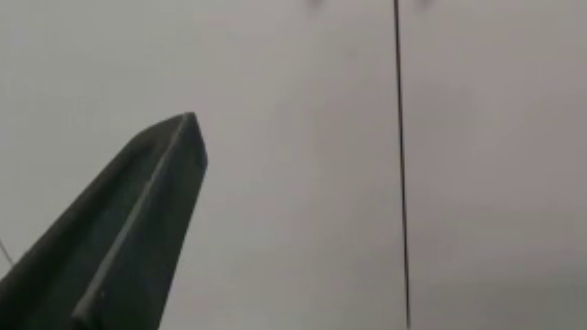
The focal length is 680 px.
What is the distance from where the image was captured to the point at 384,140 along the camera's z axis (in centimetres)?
59.6

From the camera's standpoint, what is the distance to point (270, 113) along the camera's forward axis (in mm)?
590

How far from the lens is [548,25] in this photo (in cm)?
50.4

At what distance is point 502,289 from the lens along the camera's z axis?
711mm

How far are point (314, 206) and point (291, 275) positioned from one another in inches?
4.15

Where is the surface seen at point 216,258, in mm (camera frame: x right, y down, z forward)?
(-76, 96, 717)

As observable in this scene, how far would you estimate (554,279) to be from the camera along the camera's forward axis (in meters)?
0.692

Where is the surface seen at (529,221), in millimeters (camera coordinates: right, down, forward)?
(232, 55, 639)

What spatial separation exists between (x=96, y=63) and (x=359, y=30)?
0.215 m

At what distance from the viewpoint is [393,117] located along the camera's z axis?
1.898 feet

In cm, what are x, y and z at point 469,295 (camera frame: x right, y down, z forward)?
(19.4, 14.4, 72.4)

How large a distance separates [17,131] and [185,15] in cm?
20.0

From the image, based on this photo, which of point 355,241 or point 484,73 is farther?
point 355,241

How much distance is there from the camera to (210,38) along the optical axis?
21.65 inches

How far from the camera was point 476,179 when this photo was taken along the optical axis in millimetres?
613

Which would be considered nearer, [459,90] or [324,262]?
[459,90]

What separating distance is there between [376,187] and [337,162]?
4.7cm

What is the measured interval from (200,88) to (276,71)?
67 millimetres

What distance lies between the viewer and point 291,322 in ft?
2.558

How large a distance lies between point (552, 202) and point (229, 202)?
310 mm
